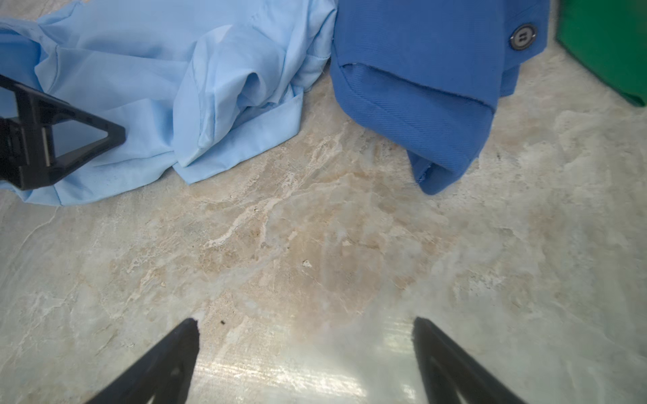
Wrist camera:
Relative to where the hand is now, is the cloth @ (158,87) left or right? Left
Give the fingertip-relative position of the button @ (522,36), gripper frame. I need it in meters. 0.20 metres to the right, 0.12 metres up and 0.19 metres forward
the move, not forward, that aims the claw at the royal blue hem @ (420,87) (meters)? 0.09 metres to the right and 0.08 metres up
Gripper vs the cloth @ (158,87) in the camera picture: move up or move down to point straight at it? Up
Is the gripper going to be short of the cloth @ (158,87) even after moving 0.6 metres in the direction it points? No
